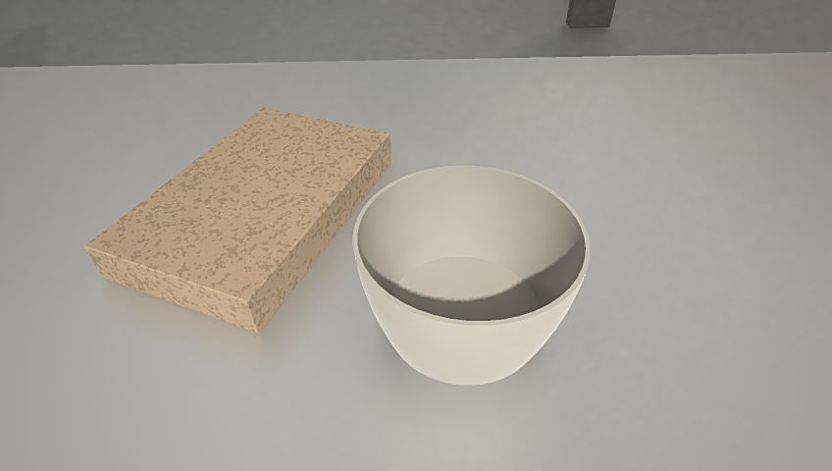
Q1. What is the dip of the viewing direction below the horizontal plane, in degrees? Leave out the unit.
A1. 42

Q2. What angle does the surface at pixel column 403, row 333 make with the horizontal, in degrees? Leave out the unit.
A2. 81

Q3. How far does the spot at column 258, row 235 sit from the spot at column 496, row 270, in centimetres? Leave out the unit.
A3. 16.4

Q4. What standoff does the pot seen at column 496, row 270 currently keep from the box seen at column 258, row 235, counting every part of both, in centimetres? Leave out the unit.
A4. 5.6

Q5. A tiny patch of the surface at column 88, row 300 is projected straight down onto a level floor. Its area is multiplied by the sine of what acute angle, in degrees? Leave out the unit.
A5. 90

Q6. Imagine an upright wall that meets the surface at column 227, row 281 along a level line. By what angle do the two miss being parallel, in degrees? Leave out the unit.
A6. 90

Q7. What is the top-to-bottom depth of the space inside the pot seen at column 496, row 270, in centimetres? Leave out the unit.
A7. 6.7

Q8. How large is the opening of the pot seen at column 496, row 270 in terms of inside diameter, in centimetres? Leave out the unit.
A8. 12.3

